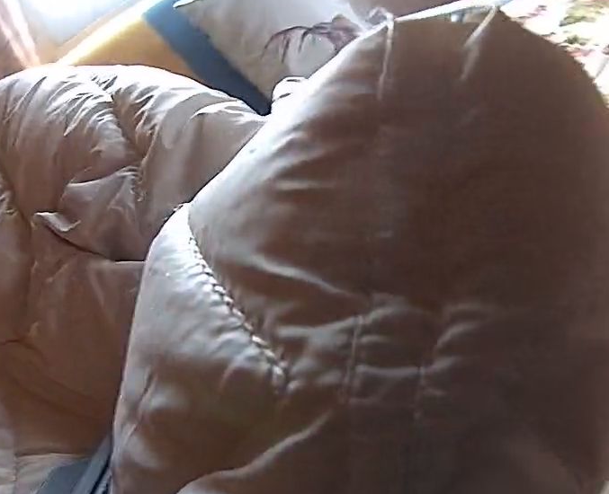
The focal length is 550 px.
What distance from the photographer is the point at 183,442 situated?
7.3 centimetres

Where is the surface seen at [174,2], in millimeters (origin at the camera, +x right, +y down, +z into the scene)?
(-295, -561, 1158)

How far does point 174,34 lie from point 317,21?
314 millimetres

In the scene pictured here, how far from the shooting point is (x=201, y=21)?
1.11m

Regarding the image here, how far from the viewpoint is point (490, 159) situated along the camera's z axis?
65 mm

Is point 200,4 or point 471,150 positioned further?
point 200,4

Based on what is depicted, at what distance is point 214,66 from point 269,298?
1172 mm

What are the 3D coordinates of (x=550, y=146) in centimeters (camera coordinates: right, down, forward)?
(3.1, -1.3, 6.5)

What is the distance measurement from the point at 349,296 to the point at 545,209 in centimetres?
2.7

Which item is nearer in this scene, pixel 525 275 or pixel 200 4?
pixel 525 275

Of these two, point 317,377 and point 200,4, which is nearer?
point 317,377

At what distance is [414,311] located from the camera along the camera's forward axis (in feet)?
0.21

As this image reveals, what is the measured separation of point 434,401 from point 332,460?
1.4cm

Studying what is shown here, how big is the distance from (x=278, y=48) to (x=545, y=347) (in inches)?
44.27

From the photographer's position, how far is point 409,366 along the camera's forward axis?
6.3 centimetres

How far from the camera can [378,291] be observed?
67mm

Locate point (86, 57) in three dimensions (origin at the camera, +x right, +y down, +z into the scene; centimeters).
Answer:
(-48.3, -42.7, 112.0)

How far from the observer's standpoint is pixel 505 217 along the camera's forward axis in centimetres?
6.4

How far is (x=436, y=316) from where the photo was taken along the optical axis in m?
0.06

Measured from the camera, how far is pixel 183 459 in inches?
2.87
